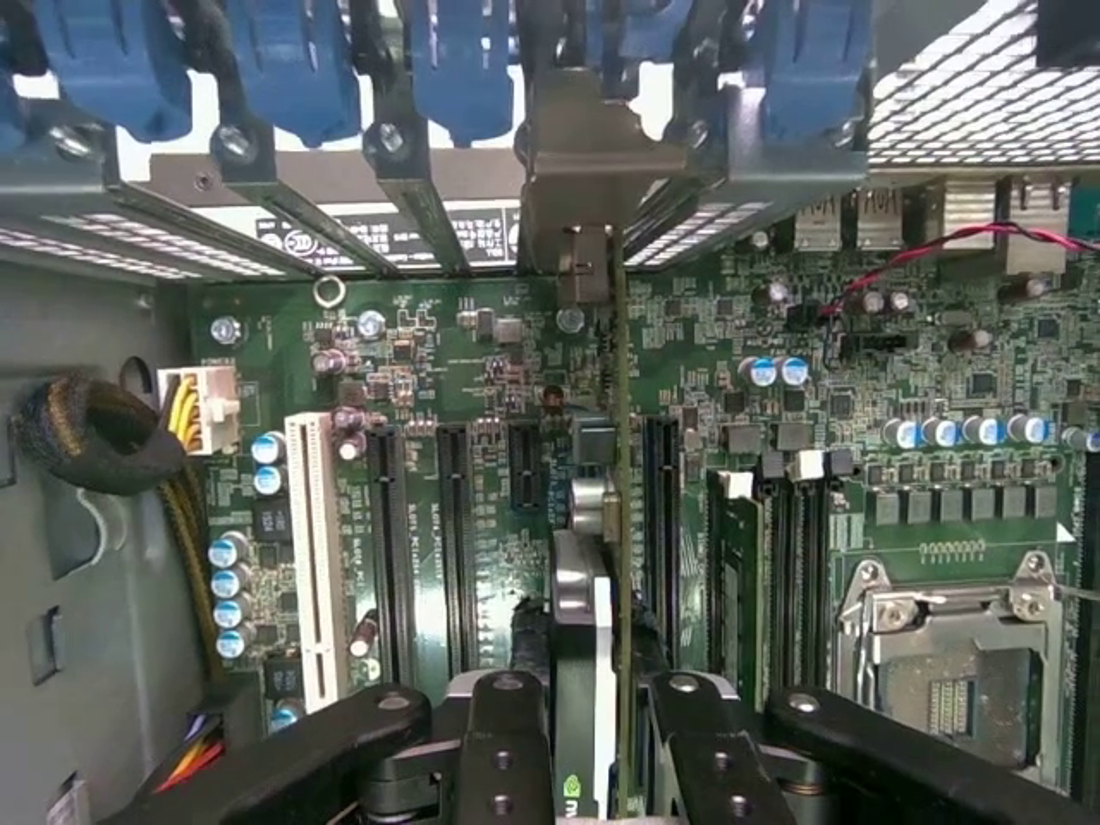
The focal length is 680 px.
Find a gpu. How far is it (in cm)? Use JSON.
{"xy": [585, 638], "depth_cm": 13.5}
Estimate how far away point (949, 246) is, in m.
0.182
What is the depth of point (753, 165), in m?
0.094
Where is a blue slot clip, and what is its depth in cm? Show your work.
Position in the image: (274, 67)
Edges: (244, 81), (349, 54)
Span in the image = √((349 - 244)² + (81 - 54)²) = 108 px
True span ≈ 1.2 cm
Distance from the camera = focal length × true span / span in the image = 680 × 1.2 / 108 = 7.6 cm
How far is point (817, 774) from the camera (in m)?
0.094
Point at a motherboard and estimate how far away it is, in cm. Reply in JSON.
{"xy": [449, 396], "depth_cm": 20.3}
